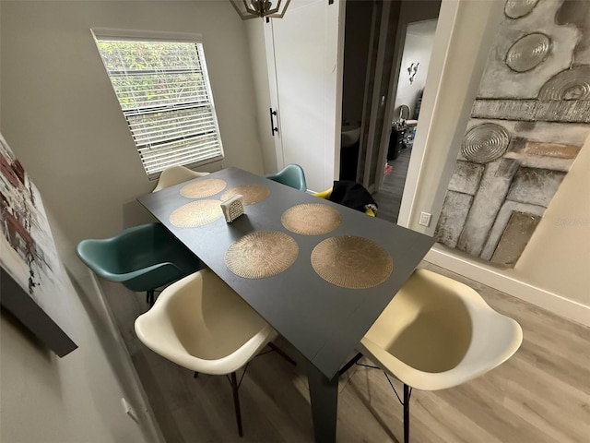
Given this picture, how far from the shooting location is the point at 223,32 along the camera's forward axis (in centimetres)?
238

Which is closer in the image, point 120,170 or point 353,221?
point 353,221

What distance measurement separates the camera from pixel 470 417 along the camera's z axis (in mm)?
1150

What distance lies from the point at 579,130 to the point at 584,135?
0.03 m

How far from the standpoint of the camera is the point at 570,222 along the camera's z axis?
1.39m

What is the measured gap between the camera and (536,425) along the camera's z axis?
1.11 metres

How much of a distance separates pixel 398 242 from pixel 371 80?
2271 millimetres

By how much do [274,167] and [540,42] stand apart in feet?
8.40

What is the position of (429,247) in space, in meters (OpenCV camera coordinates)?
(0.63, 0.12, 1.08)

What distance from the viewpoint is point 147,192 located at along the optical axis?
2.43 metres

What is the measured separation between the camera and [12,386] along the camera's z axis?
1.19ft

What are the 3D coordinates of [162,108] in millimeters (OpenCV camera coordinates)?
(-1316, -1123, 2293)

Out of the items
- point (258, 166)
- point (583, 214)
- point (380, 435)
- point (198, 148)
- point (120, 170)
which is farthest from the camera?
point (258, 166)

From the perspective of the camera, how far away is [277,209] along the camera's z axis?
4.72 ft

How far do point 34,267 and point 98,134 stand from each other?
1931 mm

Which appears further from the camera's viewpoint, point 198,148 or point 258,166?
point 258,166

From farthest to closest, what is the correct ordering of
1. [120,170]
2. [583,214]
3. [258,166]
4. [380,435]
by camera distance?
[258,166]
[120,170]
[583,214]
[380,435]

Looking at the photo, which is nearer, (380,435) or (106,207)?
(380,435)

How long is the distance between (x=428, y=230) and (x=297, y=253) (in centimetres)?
151

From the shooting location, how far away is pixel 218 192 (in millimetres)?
1728

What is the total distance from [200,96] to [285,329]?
8.62 ft

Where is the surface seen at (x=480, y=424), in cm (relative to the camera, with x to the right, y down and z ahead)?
(91, 99, 113)

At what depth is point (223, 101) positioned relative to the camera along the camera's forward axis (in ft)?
8.66
